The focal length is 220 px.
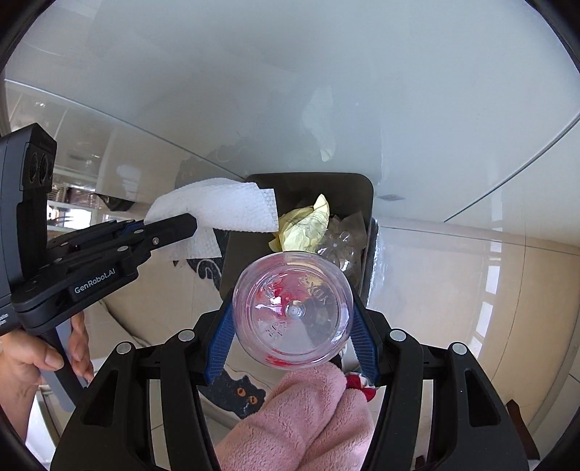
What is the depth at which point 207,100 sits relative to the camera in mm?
133

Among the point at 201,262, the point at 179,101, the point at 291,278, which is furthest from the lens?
the point at 201,262

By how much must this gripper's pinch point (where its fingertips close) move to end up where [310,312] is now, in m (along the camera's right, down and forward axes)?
(0.007, -0.006, -0.043)

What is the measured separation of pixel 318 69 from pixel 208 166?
0.249 metres

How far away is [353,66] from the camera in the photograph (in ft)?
0.289

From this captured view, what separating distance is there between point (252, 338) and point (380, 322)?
0.054 metres

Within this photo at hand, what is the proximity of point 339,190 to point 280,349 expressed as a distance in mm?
252

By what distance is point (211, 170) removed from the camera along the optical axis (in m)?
0.319

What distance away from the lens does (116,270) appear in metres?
0.088

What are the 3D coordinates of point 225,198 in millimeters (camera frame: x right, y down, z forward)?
(-48, -30, 162)

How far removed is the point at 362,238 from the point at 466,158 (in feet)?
0.503

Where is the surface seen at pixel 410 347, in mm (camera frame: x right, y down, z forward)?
(43, 39, 63)

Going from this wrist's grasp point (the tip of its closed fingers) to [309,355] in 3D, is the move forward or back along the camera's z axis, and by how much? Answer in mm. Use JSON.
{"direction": "back", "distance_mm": 48}

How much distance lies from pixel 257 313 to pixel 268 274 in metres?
0.018

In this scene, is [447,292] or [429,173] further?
[447,292]

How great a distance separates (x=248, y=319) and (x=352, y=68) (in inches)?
5.31

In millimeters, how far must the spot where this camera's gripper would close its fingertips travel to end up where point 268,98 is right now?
133

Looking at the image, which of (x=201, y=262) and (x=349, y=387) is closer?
(x=349, y=387)

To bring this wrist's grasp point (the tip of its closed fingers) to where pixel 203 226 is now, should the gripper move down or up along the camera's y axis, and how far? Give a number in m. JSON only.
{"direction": "up", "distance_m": 0.045}

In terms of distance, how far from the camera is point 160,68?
8.9cm

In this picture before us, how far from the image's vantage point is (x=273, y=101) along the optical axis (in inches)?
5.32

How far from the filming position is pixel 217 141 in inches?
8.35

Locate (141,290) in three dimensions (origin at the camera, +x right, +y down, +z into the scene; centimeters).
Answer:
(-84.8, 30.0, 104.7)

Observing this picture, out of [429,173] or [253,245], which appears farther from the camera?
[253,245]

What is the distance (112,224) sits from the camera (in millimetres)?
145

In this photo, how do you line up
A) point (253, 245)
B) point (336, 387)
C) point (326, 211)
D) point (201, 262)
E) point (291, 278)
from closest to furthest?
point (291, 278), point (326, 211), point (253, 245), point (336, 387), point (201, 262)

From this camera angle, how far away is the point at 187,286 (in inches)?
34.08
